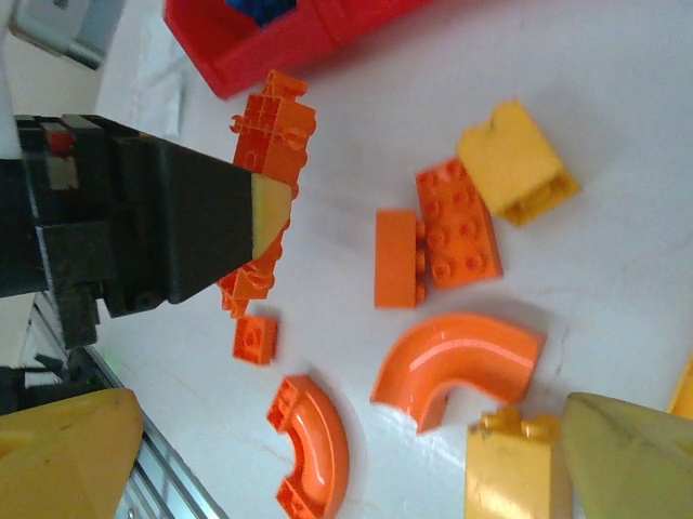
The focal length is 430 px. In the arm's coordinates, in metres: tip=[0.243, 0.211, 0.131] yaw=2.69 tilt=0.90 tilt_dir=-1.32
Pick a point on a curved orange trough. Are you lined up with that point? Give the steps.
Curved orange trough: at (487, 354)
Going straight down, the gripper lands at: (517, 376)
Error right in the picture ≈ -0.012 m
Error up in the picture ≈ 0.009 m
Picture right, in the arm's axes = (cos(yaw), sin(yaw)) = (cos(2.69), sin(2.69)) = (-0.900, 0.436)
Picture up, in the arm's axes = (-sin(yaw), cos(yaw)) = (-0.436, -0.900)
Move = error right × picture right + error up × picture up = -0.012 × (-0.900, 0.436) + 0.009 × (-0.436, -0.900) = (0.007, -0.013) m
Goal = tip + move = (0.243, 0.211) + (0.007, -0.013) = (0.250, 0.198) m
Distance to move = √(0.007² + (-0.013)²) = 0.015 m
Lined up (within 0.02 m)? 0.015 < 0.02, so yes
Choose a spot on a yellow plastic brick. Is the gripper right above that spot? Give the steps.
Yellow plastic brick: at (515, 170)
Going straight down, the gripper lands at: (517, 376)
Error right in the picture ≈ 0.012 m
Error up in the picture ≈ 0.081 m
Picture right, in the arm's axes = (cos(yaw), sin(yaw)) = (cos(2.69), sin(2.69)) = (-0.900, 0.436)
Picture up, in the arm's axes = (-sin(yaw), cos(yaw)) = (-0.436, -0.900)
Move = error right × picture right + error up × picture up = 0.012 × (-0.900, 0.436) + 0.081 × (-0.436, -0.900) = (-0.046, -0.068) m
Goal = tip + move = (0.243, 0.211) + (-0.046, -0.068) = (0.197, 0.143) m
Distance to move = √((-0.046)² + (-0.068)²) = 0.082 m
Lined up (within 0.02 m)? 0.082 ≥ 0.02, so no
